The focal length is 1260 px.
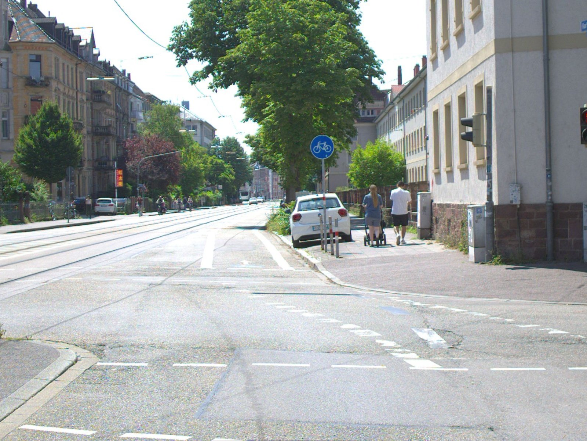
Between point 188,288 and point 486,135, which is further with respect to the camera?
point 486,135

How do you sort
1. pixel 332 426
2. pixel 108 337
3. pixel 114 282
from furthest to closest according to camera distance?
pixel 114 282 → pixel 108 337 → pixel 332 426

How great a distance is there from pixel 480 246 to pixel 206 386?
55.7 ft

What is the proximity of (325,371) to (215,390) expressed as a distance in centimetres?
147

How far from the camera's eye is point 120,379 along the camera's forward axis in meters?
10.6

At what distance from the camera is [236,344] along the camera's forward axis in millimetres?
12694

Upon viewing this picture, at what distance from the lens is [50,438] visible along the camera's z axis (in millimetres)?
7988

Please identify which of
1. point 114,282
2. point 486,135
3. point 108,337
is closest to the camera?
point 108,337

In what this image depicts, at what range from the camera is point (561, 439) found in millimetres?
8118

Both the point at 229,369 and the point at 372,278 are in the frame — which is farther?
the point at 372,278

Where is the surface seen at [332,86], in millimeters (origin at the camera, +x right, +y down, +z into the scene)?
(1548, -5343, 50448)

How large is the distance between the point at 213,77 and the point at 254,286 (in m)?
44.6

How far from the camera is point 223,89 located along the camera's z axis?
218 ft

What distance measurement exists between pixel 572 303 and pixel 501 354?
19.8 ft

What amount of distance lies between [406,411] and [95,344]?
14.0 ft

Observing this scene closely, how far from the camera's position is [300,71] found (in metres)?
51.6

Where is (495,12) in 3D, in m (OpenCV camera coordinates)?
(3.90, -3.98, 24.21)

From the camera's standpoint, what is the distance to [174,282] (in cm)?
2210

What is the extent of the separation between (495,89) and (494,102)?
290mm

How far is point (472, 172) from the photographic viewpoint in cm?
2834

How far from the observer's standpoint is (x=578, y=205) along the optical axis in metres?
22.8

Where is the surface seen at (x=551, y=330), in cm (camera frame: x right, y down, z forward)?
(290, 123, 1415)

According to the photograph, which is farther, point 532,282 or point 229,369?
point 532,282
